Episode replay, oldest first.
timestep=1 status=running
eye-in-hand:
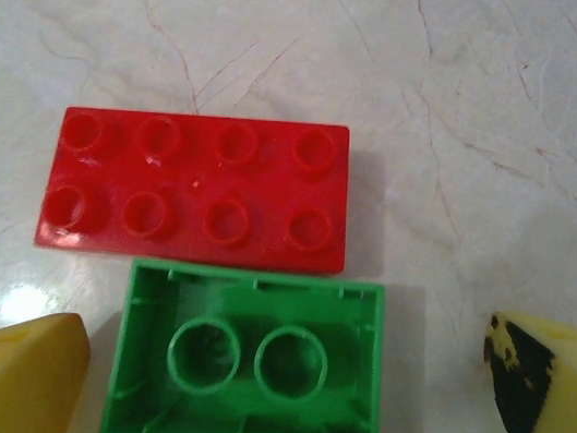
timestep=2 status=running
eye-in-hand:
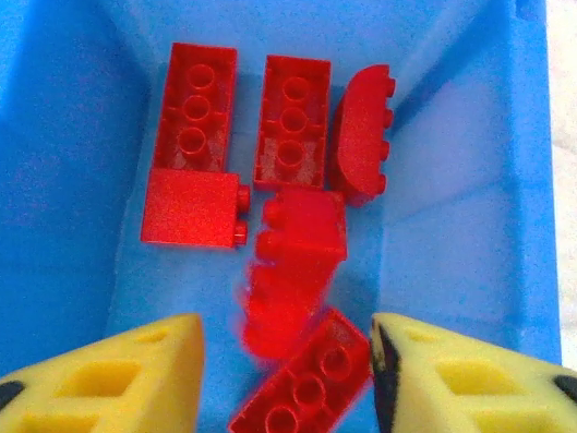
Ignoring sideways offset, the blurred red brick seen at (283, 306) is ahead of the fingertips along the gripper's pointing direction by 4.7 cm.
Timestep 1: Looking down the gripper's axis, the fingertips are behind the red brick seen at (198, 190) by 1.0 cm.
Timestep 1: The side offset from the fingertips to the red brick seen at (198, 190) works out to 1.8 cm left.
